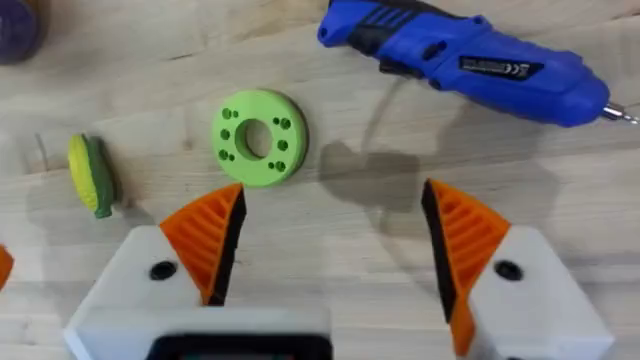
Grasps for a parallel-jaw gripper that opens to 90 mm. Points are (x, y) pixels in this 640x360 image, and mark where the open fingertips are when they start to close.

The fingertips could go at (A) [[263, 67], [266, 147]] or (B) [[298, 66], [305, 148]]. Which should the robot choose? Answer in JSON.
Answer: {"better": "A", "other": "finger_hits_object"}

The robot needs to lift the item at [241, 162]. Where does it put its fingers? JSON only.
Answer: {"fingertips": [[207, 141], [268, 142]]}

